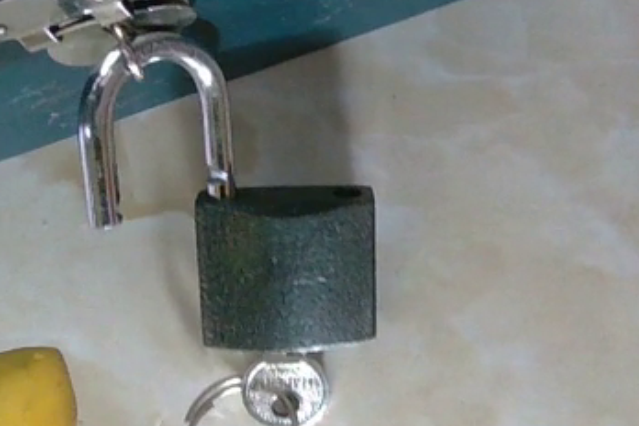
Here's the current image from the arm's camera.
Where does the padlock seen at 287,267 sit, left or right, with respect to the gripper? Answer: left
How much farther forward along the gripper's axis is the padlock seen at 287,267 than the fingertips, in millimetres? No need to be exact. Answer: 33 mm
